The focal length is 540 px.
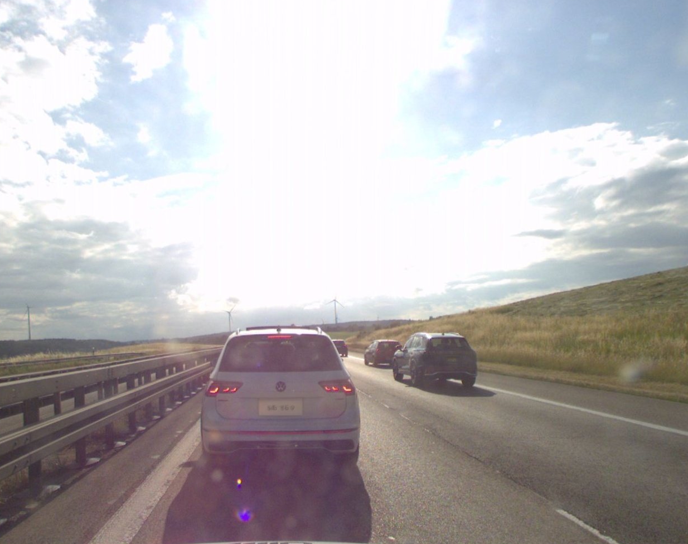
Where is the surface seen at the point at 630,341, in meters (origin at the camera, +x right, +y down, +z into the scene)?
(15.63, 4.00, 32.86)

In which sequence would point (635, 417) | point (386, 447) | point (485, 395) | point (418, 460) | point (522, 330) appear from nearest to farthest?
1. point (418, 460)
2. point (386, 447)
3. point (635, 417)
4. point (485, 395)
5. point (522, 330)

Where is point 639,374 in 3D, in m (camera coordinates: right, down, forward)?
(9.75, 3.52, 19.82)

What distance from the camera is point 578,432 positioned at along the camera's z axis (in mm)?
8903

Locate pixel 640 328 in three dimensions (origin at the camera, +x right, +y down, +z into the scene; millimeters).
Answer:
(16488, 3376, 33740)

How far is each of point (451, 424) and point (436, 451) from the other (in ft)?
7.73

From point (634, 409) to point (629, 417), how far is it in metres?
1.28

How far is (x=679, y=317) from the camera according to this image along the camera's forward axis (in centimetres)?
3664

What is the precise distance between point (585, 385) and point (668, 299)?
39.5 meters

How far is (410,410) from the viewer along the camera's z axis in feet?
36.2

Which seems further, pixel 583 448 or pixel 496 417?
pixel 496 417

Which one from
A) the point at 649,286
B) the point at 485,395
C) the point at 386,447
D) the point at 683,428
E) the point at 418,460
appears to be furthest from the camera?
the point at 649,286

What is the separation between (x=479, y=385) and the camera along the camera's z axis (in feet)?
56.9

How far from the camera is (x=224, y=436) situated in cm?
538

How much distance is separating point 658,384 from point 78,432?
17259mm

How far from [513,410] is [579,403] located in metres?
2.31

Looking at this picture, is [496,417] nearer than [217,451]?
No

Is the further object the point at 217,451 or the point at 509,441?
the point at 509,441

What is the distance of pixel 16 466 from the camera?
13.0 ft

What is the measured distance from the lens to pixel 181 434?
27.1 feet

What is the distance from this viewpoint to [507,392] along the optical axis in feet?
49.2

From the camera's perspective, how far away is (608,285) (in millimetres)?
84620

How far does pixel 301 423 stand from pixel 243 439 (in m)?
0.65
